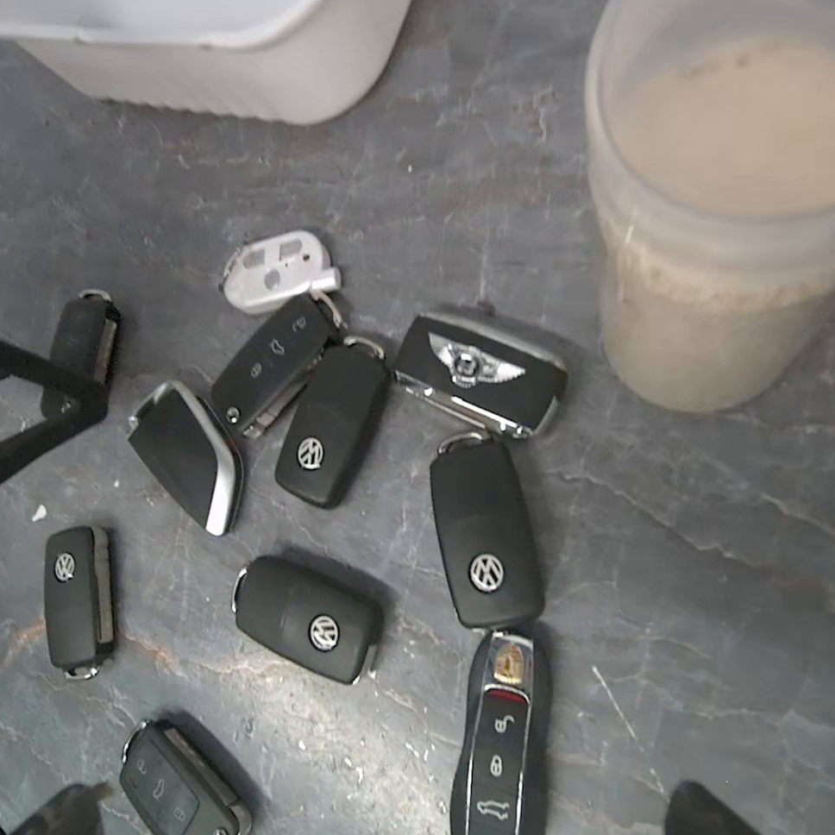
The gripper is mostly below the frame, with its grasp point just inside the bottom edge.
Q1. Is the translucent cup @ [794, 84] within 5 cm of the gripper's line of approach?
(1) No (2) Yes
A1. (1) No

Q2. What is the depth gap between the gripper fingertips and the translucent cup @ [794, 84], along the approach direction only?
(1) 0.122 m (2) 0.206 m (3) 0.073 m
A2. (3) 0.073 m

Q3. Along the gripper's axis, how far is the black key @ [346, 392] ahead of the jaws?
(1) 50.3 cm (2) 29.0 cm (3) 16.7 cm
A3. (3) 16.7 cm

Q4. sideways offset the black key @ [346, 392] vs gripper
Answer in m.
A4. 0.018 m to the left

